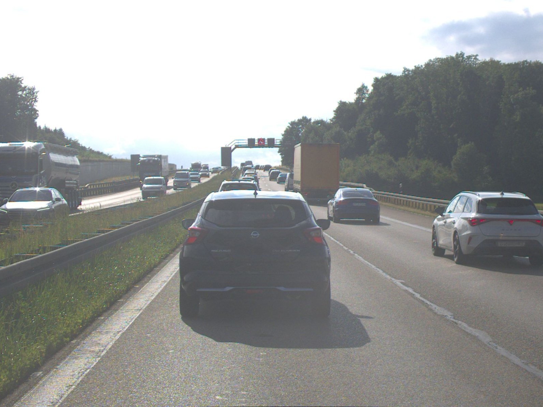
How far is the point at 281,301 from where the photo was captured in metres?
13.4

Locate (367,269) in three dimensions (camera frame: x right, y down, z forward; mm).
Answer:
(1761, 1208, 21326)

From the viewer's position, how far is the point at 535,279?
1939 cm

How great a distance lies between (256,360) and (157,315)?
3670 mm

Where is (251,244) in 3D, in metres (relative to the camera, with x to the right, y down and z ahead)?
(-0.22, 0.44, 12.84)

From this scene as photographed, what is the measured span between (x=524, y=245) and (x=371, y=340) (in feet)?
36.2

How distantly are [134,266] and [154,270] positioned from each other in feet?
5.03

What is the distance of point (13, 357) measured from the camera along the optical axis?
9.22 m

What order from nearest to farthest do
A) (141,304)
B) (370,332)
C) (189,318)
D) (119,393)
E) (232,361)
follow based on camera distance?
(119,393), (232,361), (370,332), (189,318), (141,304)

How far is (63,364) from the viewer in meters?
10.0

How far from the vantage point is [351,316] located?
13276 millimetres

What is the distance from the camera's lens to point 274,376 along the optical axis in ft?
30.6

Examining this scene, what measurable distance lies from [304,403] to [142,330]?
13.9 feet

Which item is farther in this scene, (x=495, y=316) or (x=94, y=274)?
(x=94, y=274)

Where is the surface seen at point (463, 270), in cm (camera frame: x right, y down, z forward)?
(350, 122, 2117)

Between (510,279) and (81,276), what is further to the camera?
(510,279)

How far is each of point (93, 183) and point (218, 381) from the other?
6630 cm

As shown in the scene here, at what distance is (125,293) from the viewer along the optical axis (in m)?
15.4

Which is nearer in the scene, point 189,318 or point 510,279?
point 189,318

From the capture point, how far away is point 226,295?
42.0 feet

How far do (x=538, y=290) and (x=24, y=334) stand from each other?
971cm

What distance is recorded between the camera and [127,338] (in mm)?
11632

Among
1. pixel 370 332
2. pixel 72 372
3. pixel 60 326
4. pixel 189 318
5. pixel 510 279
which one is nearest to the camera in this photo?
pixel 72 372
